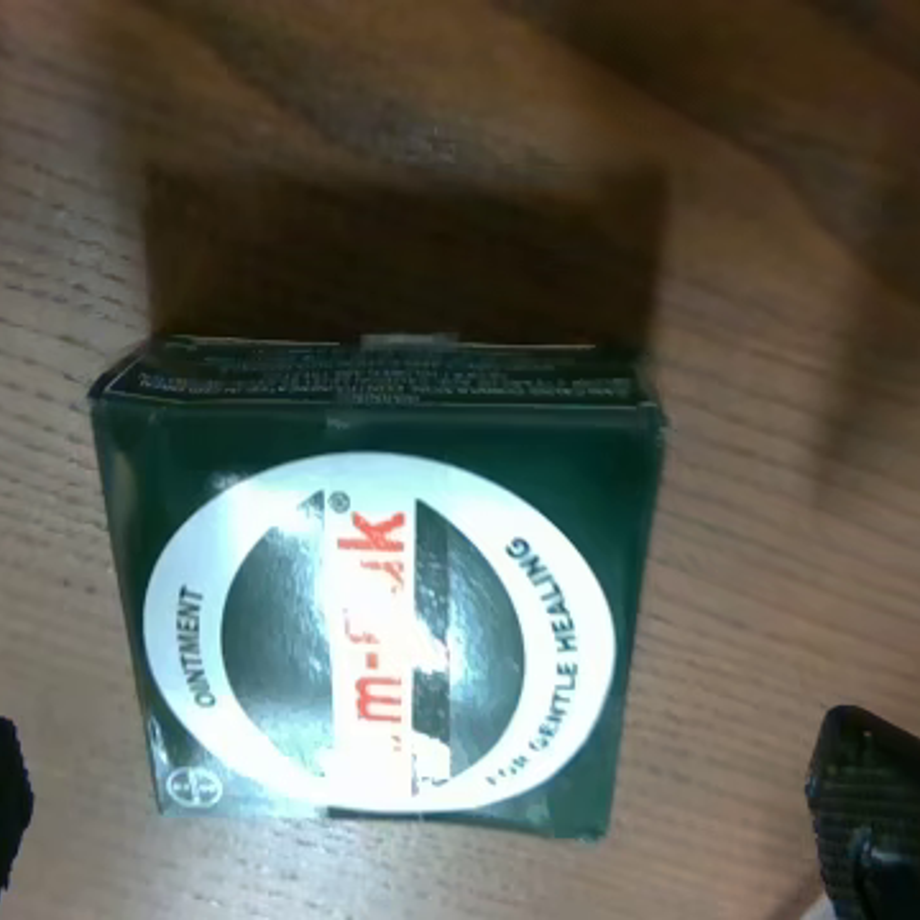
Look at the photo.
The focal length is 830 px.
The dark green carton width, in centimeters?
5.8
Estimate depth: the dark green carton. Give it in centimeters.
8.7
